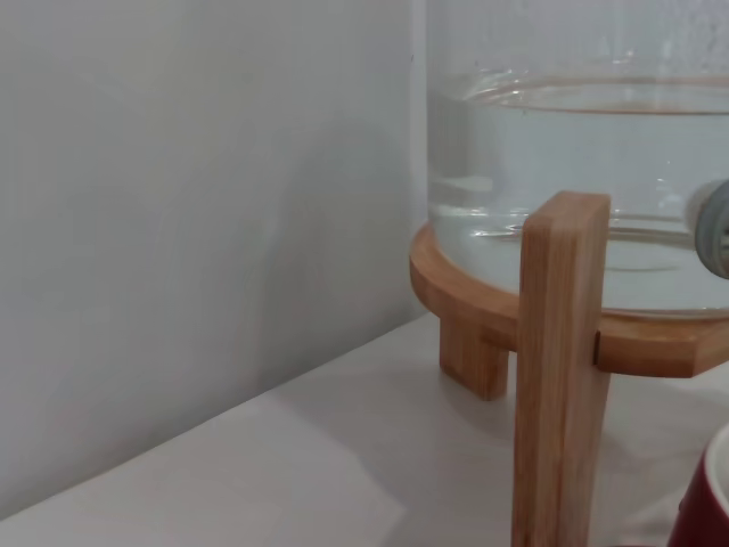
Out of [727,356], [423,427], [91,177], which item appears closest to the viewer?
[727,356]

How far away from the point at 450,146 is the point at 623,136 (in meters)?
0.054

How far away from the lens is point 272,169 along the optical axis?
338 mm

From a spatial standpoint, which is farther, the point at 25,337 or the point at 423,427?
the point at 423,427

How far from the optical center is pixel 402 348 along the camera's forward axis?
0.402 metres

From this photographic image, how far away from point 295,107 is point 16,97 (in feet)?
0.419

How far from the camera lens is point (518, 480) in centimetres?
19.7

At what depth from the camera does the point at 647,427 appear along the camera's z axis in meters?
0.325

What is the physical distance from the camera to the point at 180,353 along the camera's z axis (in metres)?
0.332

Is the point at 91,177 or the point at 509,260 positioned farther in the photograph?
the point at 91,177

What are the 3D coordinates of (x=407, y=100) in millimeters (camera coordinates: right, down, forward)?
(28, -99, 389)

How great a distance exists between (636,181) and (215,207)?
189mm

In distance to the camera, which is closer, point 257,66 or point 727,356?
point 727,356

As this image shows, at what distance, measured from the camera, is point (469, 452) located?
12.23 inches

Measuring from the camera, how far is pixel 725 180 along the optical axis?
192 mm

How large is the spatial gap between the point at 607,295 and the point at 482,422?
0.463ft

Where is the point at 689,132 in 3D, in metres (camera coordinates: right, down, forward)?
(0.091, -0.040, 0.192)

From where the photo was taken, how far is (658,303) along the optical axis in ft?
0.669

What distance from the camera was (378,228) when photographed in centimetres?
40.4

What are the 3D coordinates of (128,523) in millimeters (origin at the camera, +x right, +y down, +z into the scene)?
(-90, 98, 277)

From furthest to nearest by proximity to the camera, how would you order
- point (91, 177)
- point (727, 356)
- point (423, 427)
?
point (423, 427)
point (91, 177)
point (727, 356)

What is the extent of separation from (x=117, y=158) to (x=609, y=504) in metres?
0.240

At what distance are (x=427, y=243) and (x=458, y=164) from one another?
0.048 metres
